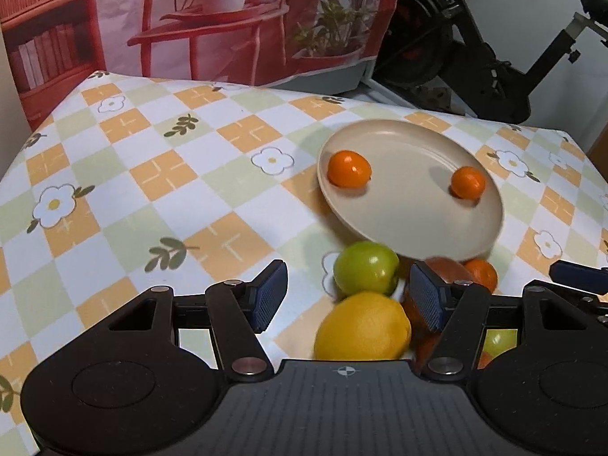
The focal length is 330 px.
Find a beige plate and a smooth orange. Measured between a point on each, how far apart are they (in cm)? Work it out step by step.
Beige plate: pixel (407, 210), depth ~ 32.0 cm
Smooth orange: pixel (347, 170), depth ~ 30.5 cm
Difference across the image ~ 6.9 cm
Depth difference = 32.0 - 30.5 = 1.5 cm
Distance = sqrt(difference across the image**2 + depth difference**2) = sqrt(6.9**2 + 1.5**2) = 7.1 cm
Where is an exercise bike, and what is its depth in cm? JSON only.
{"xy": [419, 51], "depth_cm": 126.0}
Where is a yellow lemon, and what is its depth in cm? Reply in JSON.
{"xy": [367, 327], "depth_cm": 18.1}
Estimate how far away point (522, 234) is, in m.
0.334
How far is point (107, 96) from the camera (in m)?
0.359
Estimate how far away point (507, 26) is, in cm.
119.9
